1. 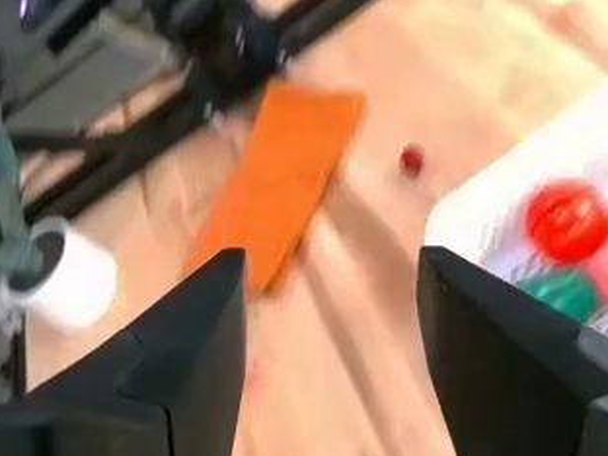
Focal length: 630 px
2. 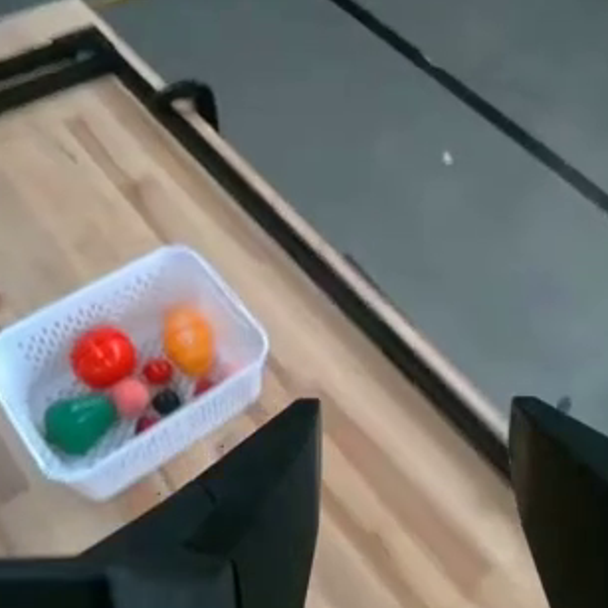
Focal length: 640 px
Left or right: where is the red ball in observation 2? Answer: left
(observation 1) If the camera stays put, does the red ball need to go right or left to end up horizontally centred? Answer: left
